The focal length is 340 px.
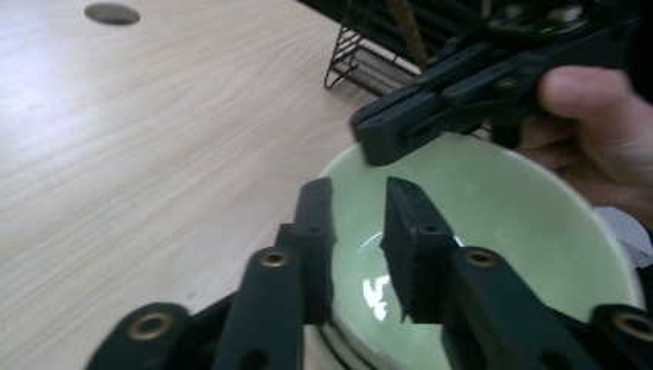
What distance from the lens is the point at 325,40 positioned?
446 mm

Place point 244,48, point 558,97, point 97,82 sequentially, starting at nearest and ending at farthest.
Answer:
1. point 558,97
2. point 97,82
3. point 244,48

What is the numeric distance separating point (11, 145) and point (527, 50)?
0.314 meters

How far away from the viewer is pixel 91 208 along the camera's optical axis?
20.6cm

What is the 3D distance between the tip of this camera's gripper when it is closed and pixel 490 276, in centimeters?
5.5

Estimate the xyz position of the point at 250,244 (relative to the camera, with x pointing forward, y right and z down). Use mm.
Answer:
(221, -51, 39)

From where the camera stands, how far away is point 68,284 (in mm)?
176

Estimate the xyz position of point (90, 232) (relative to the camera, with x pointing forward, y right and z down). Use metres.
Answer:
(0.197, -0.141, 0.028)

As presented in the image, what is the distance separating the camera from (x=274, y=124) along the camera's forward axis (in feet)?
1.005

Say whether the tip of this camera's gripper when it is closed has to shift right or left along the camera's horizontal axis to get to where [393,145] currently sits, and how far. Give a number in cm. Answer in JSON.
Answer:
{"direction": "right", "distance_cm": 2.1}

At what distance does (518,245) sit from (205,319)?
0.537 feet

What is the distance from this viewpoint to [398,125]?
15.2 cm

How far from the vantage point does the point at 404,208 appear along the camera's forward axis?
8.8 cm

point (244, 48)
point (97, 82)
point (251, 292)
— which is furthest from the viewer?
point (244, 48)

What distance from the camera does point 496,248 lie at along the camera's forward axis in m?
0.180

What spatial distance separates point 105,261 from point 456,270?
19.6 centimetres

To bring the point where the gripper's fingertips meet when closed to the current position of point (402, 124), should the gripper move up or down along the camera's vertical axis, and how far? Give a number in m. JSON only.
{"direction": "up", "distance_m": 0.035}

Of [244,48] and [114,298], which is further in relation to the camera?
[244,48]

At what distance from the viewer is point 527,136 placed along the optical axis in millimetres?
181

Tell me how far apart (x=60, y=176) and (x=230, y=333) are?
0.748 ft

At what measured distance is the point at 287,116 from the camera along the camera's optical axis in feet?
1.046

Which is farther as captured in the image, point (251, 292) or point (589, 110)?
point (589, 110)

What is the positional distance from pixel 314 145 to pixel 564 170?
0.616 ft

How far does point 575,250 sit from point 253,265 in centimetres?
14.5

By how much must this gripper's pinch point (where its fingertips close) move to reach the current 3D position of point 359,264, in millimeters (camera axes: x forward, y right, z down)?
(67, 8, 35)

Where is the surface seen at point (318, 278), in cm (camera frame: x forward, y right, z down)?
(7.6, -0.2, 2.1)
